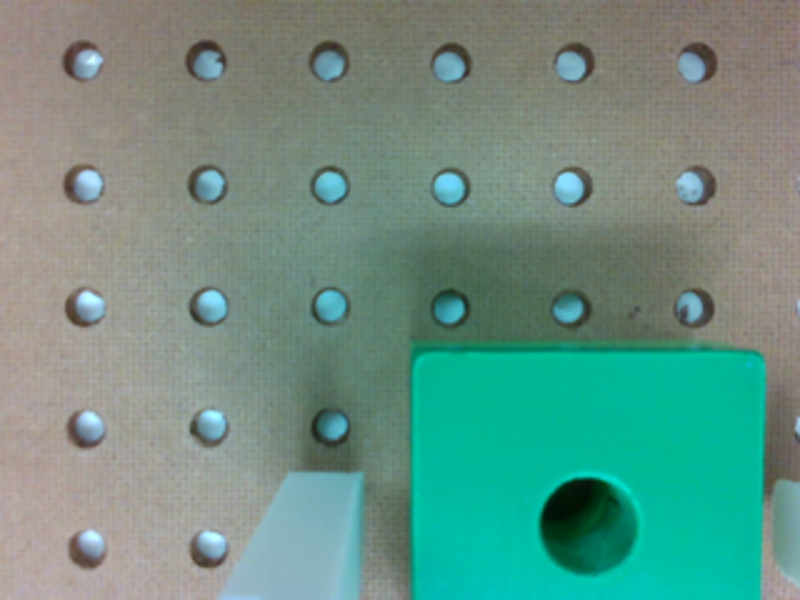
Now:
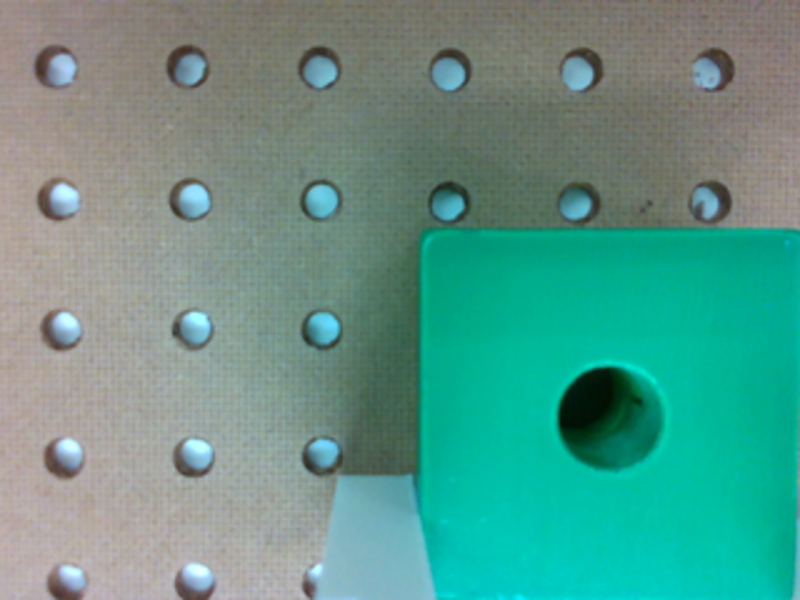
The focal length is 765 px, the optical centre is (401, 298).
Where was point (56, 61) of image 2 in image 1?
[84, 176]
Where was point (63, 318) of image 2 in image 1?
[88, 417]
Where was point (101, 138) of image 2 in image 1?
[126, 250]
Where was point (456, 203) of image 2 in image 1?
[457, 307]
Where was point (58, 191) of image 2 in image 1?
[84, 298]
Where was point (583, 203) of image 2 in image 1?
[576, 307]
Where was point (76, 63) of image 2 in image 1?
[102, 181]
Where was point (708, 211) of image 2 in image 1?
[693, 315]
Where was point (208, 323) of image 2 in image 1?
[224, 421]
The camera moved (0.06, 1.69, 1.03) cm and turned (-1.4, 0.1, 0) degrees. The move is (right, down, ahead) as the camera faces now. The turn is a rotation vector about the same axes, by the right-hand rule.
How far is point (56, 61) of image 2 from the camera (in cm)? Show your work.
In image 1: (84, 176)
Lens distortion: small
Without the rotation = (84, 176) rotated by (1.4, -0.1, 0) degrees = (81, 157)
Shift in y = 157 - 61 = 96 px
Pixels from centre = 157 - 298 = -141 px
Depth = (focal length * move down - pixels from centre * move ahead) / shift = (765 * 1.69 - (-141) * 1.03) / 96 = (1292.85 - (-145.23)) / 96 = 1438.08 / 96 = 15.0 cm
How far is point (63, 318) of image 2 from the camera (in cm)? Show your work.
In image 1: (88, 417)
Lens distortion: small
Without the rotation = (88, 417) rotated by (1.4, -0.1, 0) degrees = (88, 398)
Shift in y = 398 - 318 = 80 px
Pixels from centre = 398 - 298 = 100 px
Depth = (focal length * move down - pixels from centre * move ahead) / shift = (765 * 1.69 - 100 * 1.03) / 80 = (1292.85 - 103) / 80 = 1189.85 / 80 = 14.9 cm
